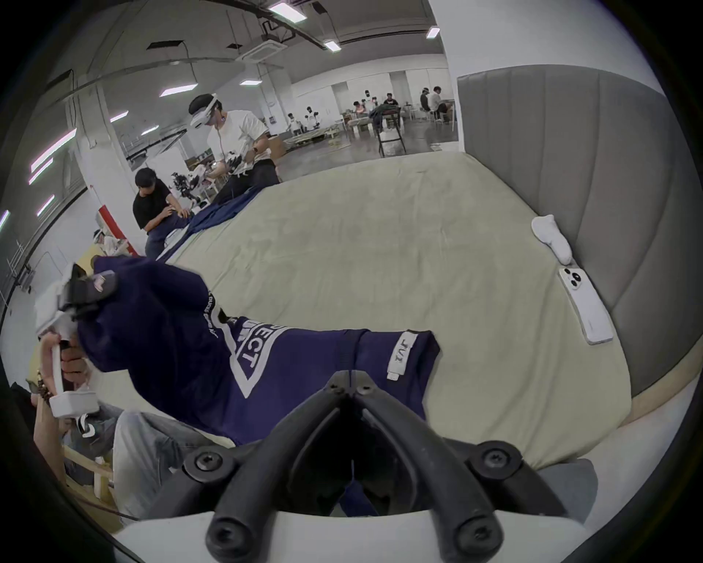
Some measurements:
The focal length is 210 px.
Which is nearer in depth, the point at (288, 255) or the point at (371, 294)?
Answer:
The point at (371, 294)
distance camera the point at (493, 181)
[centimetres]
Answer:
Approx. 52cm
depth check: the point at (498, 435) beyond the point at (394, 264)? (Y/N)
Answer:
N
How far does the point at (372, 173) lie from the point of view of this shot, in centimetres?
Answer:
Approx. 77cm
